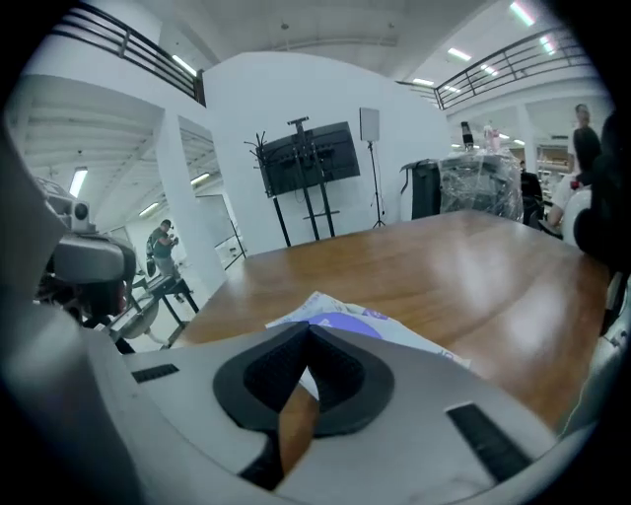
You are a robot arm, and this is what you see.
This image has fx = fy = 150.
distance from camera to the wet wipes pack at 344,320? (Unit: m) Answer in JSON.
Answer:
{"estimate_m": 0.165}
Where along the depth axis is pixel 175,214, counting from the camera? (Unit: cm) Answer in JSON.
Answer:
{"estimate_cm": 116.8}
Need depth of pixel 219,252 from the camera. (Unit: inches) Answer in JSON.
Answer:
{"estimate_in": 164.6}
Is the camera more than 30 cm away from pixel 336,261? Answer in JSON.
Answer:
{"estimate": true}
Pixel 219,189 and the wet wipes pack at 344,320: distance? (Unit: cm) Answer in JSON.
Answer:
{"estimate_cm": 500.3}
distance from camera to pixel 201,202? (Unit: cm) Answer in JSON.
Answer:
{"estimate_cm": 207.0}
